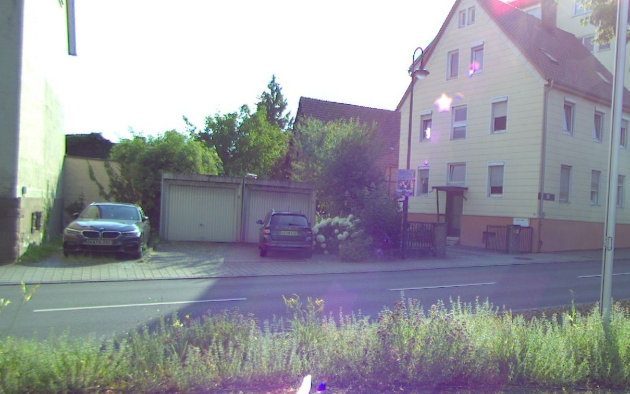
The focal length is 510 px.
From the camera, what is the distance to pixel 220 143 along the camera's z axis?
40752mm

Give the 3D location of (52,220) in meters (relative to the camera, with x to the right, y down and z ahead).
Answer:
(-9.30, 0.86, 20.13)

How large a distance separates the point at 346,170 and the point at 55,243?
10.0 meters

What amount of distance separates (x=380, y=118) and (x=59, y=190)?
24.3 m

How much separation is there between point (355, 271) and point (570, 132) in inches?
565

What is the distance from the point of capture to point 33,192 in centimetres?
1605

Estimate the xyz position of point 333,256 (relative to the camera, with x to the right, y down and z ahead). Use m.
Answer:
(0.63, 1.82, 16.28)

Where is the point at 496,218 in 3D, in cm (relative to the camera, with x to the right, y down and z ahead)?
(817, 91, 2218)

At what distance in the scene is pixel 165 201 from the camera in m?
20.7

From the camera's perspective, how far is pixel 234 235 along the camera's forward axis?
21.2 meters

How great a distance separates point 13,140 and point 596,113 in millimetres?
23061

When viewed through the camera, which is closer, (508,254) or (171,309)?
(171,309)

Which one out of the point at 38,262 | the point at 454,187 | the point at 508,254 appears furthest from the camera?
the point at 454,187

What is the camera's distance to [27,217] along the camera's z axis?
48.3 ft

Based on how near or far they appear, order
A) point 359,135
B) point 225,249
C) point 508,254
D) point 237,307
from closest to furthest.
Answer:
point 237,307
point 225,249
point 508,254
point 359,135

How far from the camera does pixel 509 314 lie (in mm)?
6773

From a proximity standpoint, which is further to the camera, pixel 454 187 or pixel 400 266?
pixel 454 187

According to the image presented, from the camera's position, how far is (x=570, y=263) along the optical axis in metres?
15.6

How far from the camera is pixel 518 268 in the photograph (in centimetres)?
1416

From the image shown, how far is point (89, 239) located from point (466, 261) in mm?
10813

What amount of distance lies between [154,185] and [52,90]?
4.91m

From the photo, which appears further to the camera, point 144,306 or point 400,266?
point 400,266

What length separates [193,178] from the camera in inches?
825
